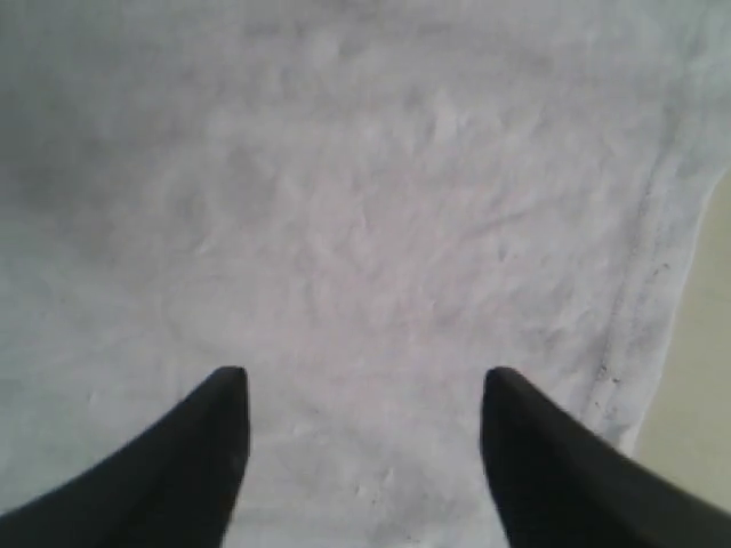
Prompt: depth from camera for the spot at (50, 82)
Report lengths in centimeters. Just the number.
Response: 20.8

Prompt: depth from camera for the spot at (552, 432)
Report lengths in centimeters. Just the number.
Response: 8.9

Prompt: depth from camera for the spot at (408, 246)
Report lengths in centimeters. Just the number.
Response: 20.2

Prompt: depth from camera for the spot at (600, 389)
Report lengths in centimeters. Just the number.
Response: 19.9

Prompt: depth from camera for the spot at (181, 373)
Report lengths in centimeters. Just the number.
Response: 21.3

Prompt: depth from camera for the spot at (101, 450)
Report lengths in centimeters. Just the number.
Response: 21.7

